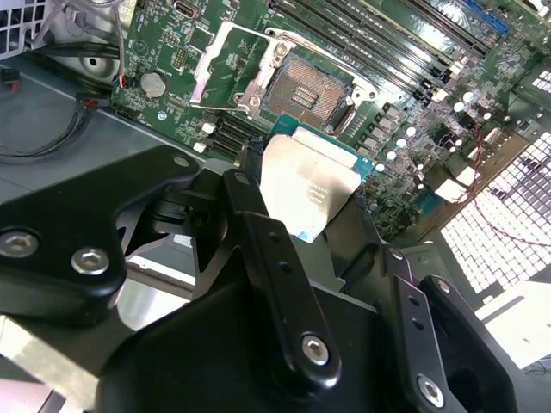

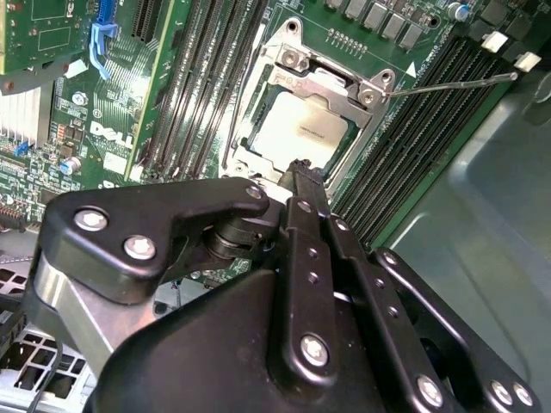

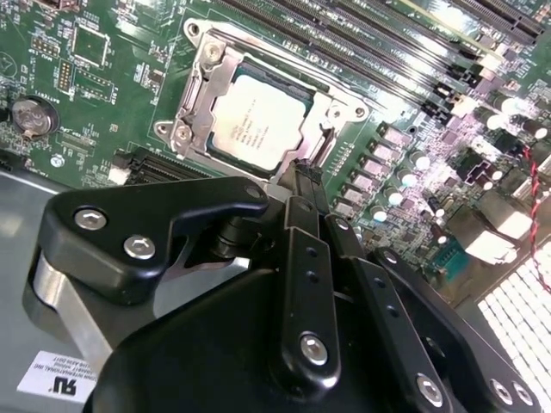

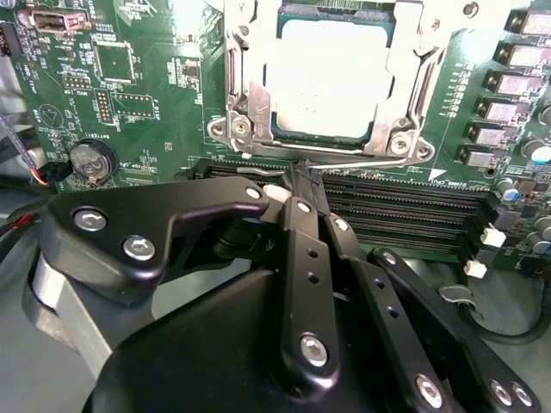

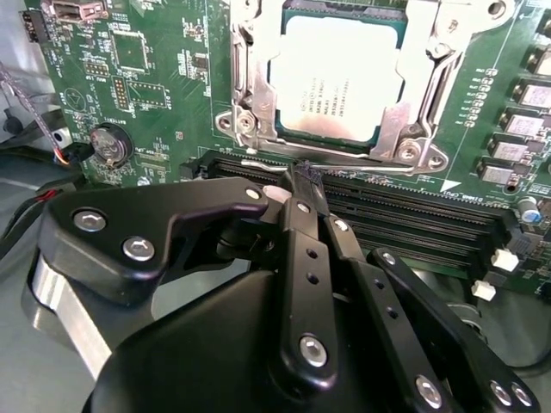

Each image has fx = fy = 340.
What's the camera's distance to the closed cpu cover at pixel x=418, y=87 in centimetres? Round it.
12cm.
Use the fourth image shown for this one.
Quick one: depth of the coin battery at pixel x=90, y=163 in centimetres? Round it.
17cm.
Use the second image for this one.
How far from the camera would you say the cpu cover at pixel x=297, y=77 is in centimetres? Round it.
17cm.
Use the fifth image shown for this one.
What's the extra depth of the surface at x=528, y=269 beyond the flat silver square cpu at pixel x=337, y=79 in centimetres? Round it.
3cm.
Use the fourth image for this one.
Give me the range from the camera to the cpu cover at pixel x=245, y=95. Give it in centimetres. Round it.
14cm.
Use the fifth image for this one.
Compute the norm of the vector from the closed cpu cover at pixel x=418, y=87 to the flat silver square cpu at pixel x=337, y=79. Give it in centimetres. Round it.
3cm.
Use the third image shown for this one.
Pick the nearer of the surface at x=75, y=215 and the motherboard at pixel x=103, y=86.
The surface at x=75, y=215.
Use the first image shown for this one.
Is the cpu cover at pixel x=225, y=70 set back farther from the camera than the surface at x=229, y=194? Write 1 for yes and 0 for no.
1
